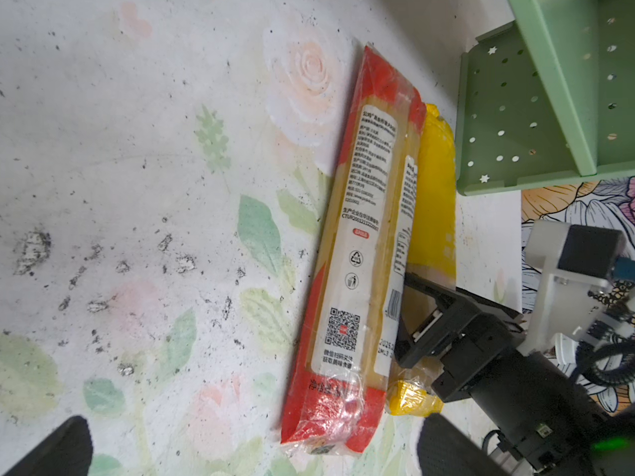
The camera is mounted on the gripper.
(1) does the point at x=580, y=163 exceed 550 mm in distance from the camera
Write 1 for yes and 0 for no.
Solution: 0
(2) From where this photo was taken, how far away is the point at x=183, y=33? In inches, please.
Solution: 7.0 in
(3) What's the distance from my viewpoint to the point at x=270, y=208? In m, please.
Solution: 0.223 m
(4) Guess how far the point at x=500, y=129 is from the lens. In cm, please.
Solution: 43.9 cm
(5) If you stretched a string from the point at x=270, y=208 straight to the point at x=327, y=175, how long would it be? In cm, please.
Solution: 6.5 cm
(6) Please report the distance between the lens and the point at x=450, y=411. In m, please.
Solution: 0.429 m
